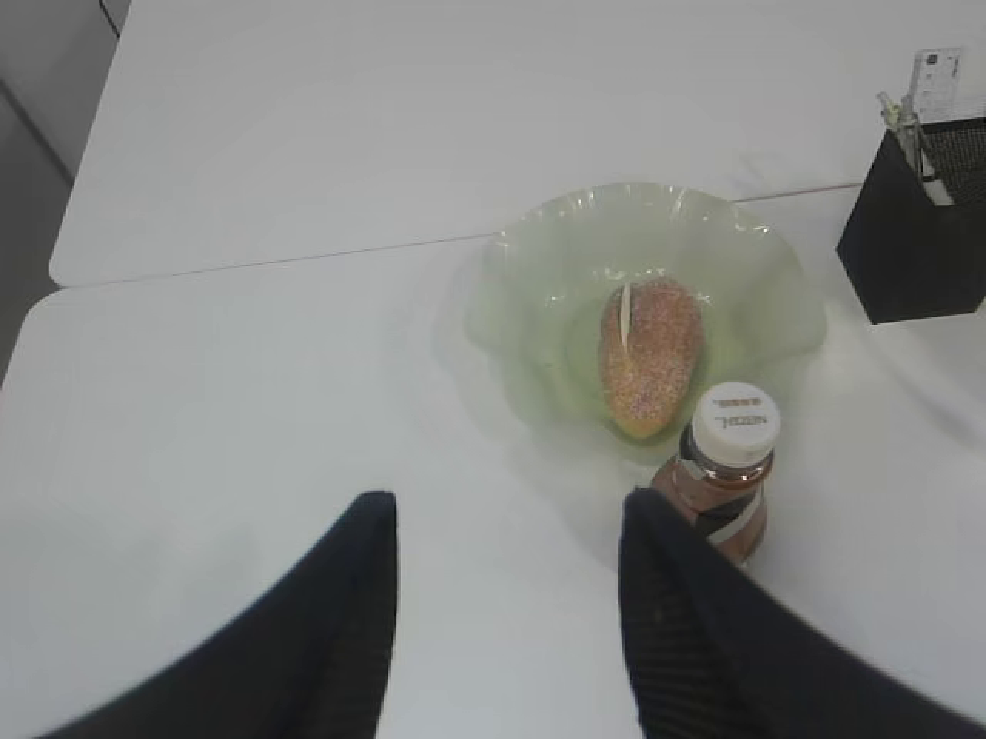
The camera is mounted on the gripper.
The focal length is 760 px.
Input: I'm trying to tell which is farther from the camera, the pen holder or the plate.
A: the plate B: the pen holder
Output: A: the plate
Input: How far is the bread from where the picture was taken?
A: 17.4 in B: 8.3 in
Output: A: 17.4 in
Input: the bread broader than 1 in
A: No B: Yes
Output: B: Yes
Input: Quick check: how far is the pen holder located at (912, 253) from the bread located at (649, 362)?
A: 4.3 in B: 7.0 in C: 2.6 in
Output: B: 7.0 in
Input: how long is the bread actually, not in the image
A: 3.9 in B: 2.3 in
Output: A: 3.9 in
